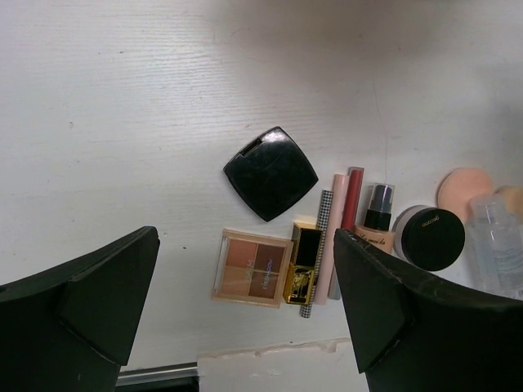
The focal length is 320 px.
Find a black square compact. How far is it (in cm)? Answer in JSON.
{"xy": [271, 173], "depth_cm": 28.2}
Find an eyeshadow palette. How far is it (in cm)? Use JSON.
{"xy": [253, 265], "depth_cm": 30.5}
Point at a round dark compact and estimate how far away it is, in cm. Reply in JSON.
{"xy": [429, 241], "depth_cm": 30.4}
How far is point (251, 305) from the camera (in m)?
0.317
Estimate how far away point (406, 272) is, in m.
0.091
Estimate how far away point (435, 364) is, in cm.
6.6
